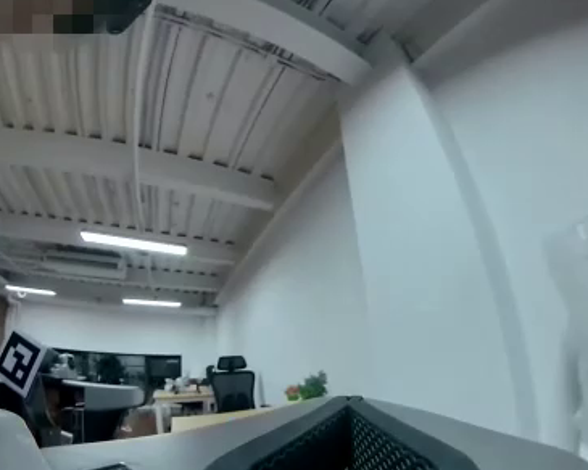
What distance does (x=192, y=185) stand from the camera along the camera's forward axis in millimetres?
3229

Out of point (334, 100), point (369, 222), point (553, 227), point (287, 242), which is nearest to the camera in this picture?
point (553, 227)

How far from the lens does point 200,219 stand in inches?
187.19

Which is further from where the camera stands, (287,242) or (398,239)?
(287,242)

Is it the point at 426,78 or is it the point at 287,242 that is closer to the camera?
the point at 426,78

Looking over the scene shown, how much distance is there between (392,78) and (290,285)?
259.2cm

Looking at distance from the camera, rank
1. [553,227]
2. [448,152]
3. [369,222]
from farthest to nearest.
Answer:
1. [369,222]
2. [448,152]
3. [553,227]

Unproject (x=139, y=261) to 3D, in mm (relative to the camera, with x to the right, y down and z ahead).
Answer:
(-4150, 585, 6217)

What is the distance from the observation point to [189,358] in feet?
22.640

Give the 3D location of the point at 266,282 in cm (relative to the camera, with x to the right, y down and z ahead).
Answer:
(-46.6, 77.5, 401.9)

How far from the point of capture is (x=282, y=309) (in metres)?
3.340

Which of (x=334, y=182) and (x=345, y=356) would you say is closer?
(x=345, y=356)

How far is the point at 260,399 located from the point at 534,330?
4194 mm

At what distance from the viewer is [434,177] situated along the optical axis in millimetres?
1176

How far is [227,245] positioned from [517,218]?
5518mm

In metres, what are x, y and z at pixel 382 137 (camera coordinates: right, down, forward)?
(0.607, -0.721, 1.645)

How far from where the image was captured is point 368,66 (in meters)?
1.841

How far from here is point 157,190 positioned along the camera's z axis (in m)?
3.944

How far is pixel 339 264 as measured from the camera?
2.389m

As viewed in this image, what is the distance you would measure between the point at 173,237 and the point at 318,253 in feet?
12.340

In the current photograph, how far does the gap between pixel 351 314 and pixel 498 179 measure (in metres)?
1.595

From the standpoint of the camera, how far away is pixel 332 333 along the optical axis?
2259mm

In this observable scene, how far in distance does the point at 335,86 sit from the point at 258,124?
1032 mm
